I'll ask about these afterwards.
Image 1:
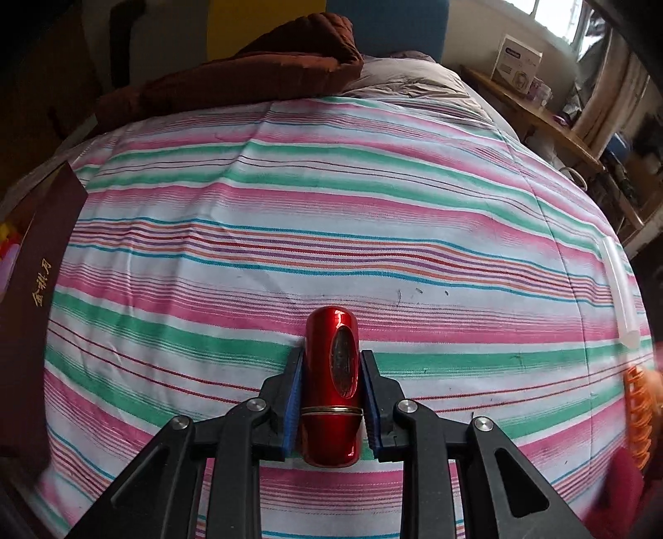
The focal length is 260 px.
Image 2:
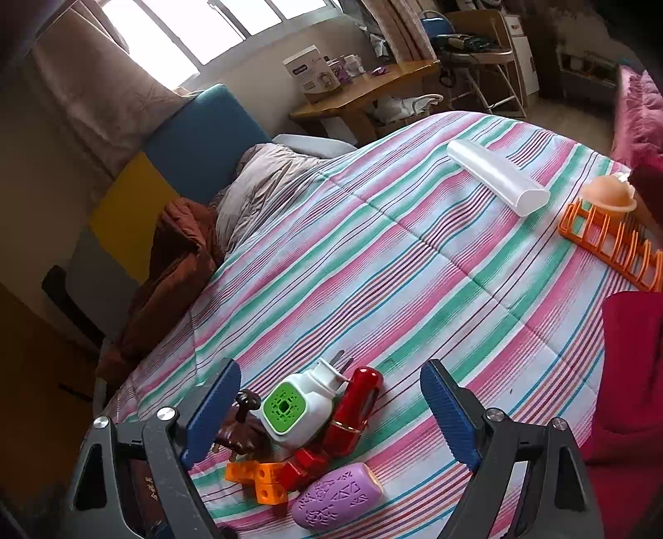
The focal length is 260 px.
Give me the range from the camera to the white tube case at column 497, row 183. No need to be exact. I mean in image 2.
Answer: 21 centimetres
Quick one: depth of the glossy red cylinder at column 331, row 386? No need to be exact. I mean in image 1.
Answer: 10 centimetres
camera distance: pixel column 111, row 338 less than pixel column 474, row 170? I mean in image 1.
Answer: yes
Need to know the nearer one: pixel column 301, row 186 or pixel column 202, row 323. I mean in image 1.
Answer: pixel column 202, row 323
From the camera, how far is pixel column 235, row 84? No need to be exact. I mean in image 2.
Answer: 81 centimetres
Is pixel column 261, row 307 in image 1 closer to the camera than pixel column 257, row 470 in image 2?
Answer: yes
